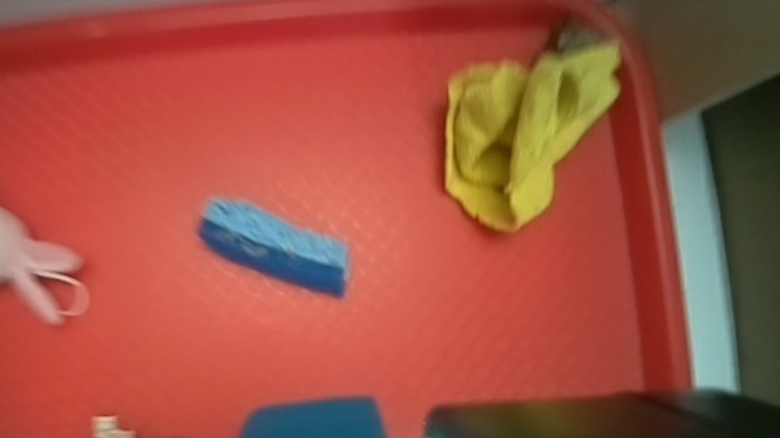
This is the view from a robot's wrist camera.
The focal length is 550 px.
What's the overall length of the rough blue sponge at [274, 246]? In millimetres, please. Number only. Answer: 76
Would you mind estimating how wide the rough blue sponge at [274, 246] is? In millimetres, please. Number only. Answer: 27
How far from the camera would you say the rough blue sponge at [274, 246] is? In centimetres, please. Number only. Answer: 26.5
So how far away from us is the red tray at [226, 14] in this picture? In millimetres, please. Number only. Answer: 270
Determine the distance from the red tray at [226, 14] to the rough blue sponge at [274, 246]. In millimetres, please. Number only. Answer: 120
